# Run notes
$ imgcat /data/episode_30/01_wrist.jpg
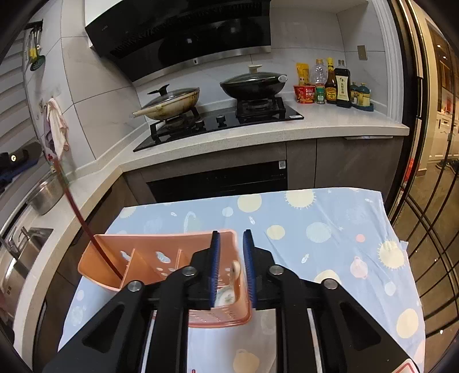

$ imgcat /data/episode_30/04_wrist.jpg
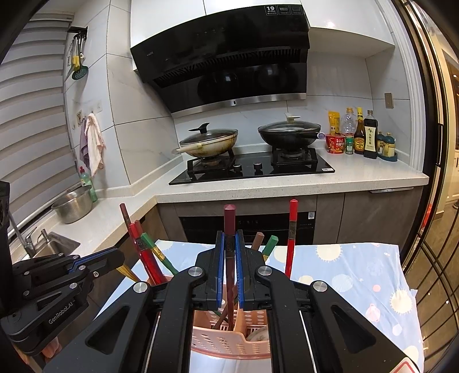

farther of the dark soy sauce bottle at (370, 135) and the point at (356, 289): The dark soy sauce bottle at (370, 135).
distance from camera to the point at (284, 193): 61.9 cm.
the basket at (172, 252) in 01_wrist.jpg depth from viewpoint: 17.8 cm.
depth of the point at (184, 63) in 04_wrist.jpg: 69.5 cm.
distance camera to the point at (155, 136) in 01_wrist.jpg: 78.7 cm.
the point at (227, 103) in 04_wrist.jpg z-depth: 100.0 cm.
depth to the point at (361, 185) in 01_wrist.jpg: 67.5 cm.
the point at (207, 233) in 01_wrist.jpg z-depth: 16.0 cm.
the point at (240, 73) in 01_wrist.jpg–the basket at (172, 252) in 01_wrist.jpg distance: 107.3 cm.
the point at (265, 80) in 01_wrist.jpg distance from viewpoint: 58.9 cm.
